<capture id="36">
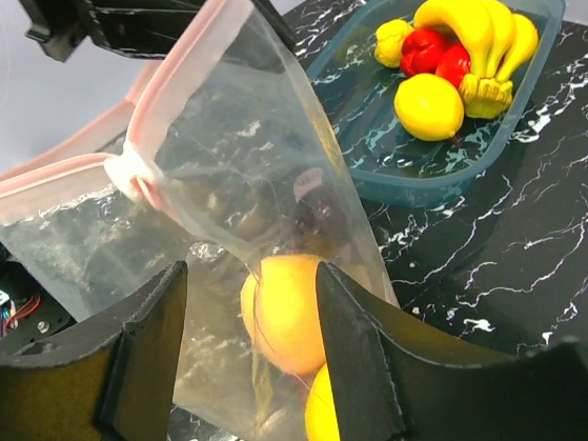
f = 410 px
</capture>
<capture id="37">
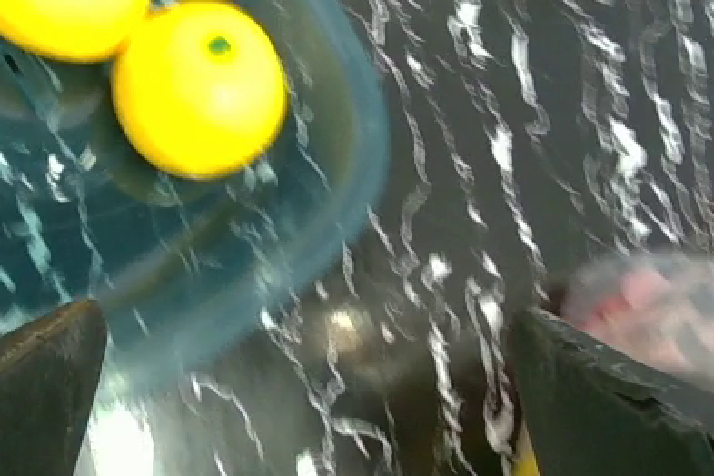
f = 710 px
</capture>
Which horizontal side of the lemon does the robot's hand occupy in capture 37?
right
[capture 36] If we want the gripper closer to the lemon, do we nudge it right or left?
right
